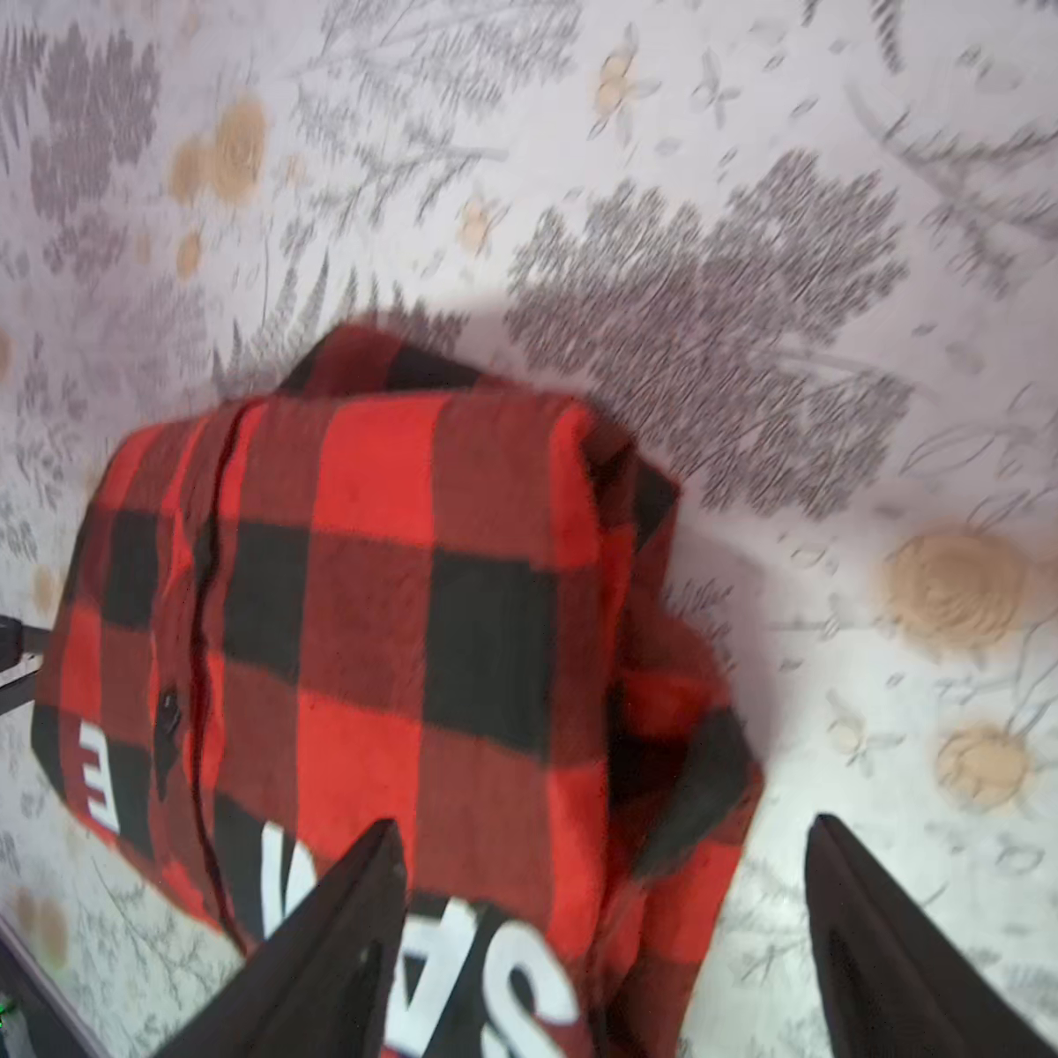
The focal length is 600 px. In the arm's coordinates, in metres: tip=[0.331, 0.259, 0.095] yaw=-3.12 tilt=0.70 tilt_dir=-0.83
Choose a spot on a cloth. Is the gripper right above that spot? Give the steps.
Cloth: pixel (363, 626)
Where the gripper would land: (738, 720)
Error right in the image ≈ -0.082 m
Error up in the image ≈ 0.026 m
Image right, in the arm's axes = (cos(yaw), sin(yaw)) = (cos(-3.12), sin(-3.12)) = (-1.000, -0.022)
Image up, in the arm's axes = (-sin(yaw), cos(yaw)) = (0.022, -1.000)
Move = error right × image right + error up × image up = -0.082 × (-1.000, -0.022) + 0.026 × (0.022, -1.000) = (0.083, -0.024) m
New position = tip + move = (0.331, 0.259) + (0.083, -0.024) = (0.414, 0.235) m
Distance to move = √(0.083² + (-0.024)²) = 0.086 m
Lined up (within 0.02 m)? 0.086 ≥ 0.02, so no
